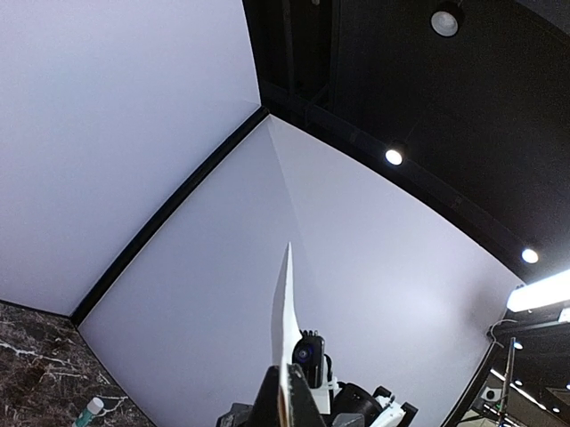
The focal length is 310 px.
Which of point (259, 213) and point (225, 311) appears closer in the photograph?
point (225, 311)

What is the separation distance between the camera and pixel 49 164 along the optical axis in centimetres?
50.0

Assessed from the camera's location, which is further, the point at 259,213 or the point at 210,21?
the point at 259,213

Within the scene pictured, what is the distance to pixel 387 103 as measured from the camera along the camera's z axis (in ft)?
7.329

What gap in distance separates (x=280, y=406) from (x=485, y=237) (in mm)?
2821

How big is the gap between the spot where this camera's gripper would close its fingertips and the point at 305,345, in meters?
0.177

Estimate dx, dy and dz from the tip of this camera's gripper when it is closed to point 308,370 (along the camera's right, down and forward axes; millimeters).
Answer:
(25, 83, 152)

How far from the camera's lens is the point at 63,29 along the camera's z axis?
0.370 meters

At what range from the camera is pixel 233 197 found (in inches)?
36.06

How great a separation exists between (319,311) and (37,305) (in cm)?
77.2

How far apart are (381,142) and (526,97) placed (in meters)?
1.372

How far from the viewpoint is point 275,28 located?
93.64 inches

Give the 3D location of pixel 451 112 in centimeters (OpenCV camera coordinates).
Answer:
(125.5, -74.0, 188.0)

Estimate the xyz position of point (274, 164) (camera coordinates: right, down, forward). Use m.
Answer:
(-0.008, -0.159, 0.948)

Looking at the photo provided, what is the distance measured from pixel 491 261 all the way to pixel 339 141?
2.040m

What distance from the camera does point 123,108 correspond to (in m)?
0.589

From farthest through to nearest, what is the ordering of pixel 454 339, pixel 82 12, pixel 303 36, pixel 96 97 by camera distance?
pixel 303 36
pixel 454 339
pixel 96 97
pixel 82 12

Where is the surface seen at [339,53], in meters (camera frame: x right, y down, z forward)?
(0.500, -1.289, 2.182)

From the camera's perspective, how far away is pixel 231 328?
75.9cm

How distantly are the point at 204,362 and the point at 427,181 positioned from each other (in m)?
2.319

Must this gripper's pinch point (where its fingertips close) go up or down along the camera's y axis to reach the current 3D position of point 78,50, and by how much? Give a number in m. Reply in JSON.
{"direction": "up", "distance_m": 0.355}

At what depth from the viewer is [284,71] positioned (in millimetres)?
2717

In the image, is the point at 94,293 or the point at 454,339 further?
the point at 94,293

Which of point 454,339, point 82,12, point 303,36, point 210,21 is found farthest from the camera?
point 303,36

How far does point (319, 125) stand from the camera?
8.861 ft

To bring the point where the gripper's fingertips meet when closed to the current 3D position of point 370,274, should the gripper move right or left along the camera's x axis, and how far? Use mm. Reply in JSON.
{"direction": "right", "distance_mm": 243}

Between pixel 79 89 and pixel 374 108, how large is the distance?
7.647ft
